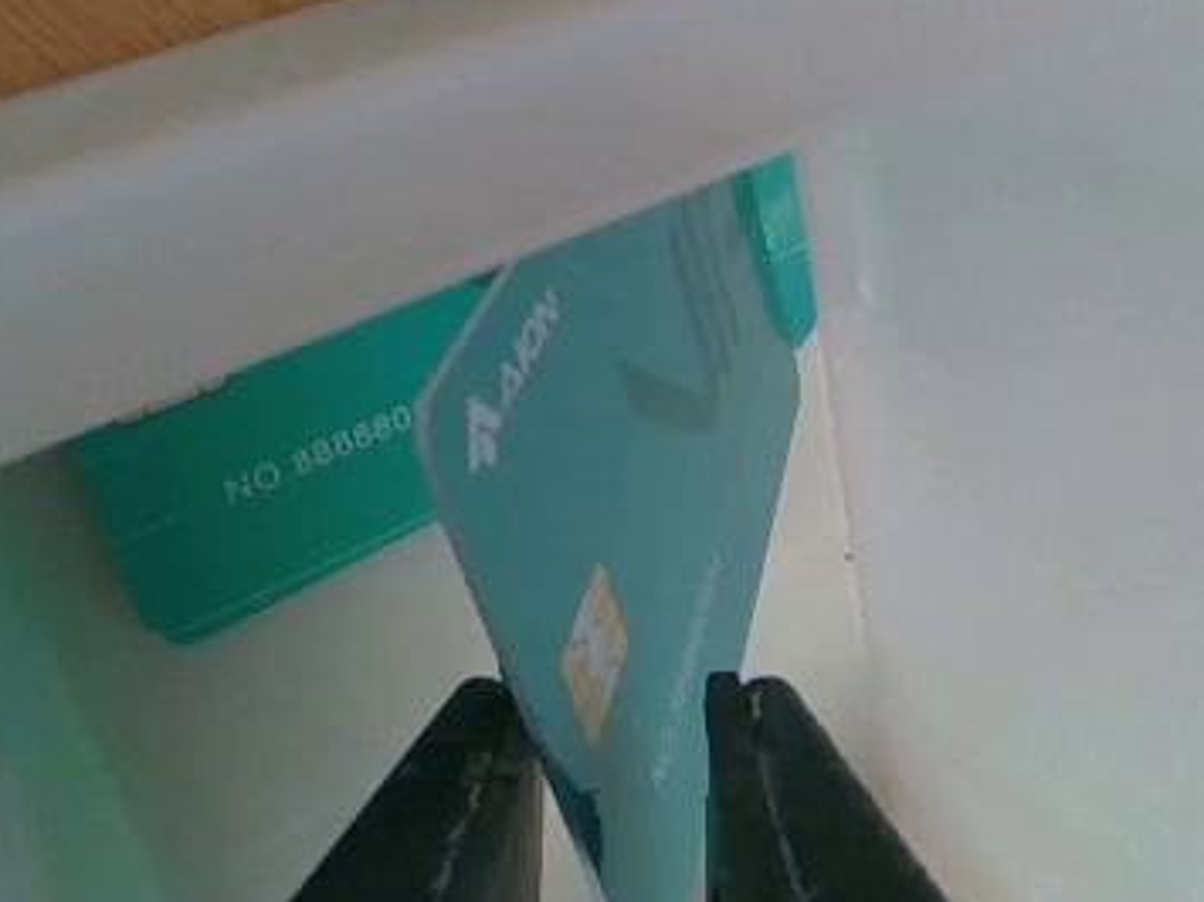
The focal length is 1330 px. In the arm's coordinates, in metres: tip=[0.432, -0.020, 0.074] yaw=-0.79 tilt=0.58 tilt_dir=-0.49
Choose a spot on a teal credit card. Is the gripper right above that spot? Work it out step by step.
Teal credit card: at (635, 496)
Going straight down, the gripper lands at: (617, 744)
Error right in the picture ≈ 0.009 m
Error up in the picture ≈ 0.012 m
Picture right, in the arm's axes = (cos(yaw), sin(yaw)) = (cos(-0.79), sin(-0.79)) = (0.704, -0.710)
Picture up, in the arm's axes = (-sin(yaw), cos(yaw)) = (0.710, 0.704)
Move = error right × picture right + error up × picture up = 0.009 × (0.704, -0.710) + 0.012 × (0.710, 0.704) = (0.015, 0.002) m
Goal = tip + move = (0.432, -0.020) + (0.015, 0.002) = (0.447, -0.018) m
Distance to move = √(0.015² + 0.002²) = 0.015 m
Lined up (within 0.02 m)? 0.015 < 0.02, so yes
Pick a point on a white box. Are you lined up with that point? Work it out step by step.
White box: at (1137, 496)
Going straight down, the gripper lands at: (617, 744)
Error right in the picture ≈ 0.065 m
Error up in the picture ≈ 0.002 m
Picture right, in the arm's axes = (cos(yaw), sin(yaw)) = (cos(-0.79), sin(-0.79)) = (0.704, -0.710)
Picture up, in the arm's axes = (-sin(yaw), cos(yaw)) = (0.710, 0.704)
Move = error right × picture right + error up × picture up = 0.065 × (0.704, -0.710) + 0.002 × (0.710, 0.704) = (0.047, -0.045) m
Goal = tip + move = (0.432, -0.020) + (0.047, -0.045) = (0.479, -0.065) m
Distance to move = √(0.047² + (-0.045)²) = 0.065 m
Lined up (within 0.02 m)? 0.065 ≥ 0.02, so no
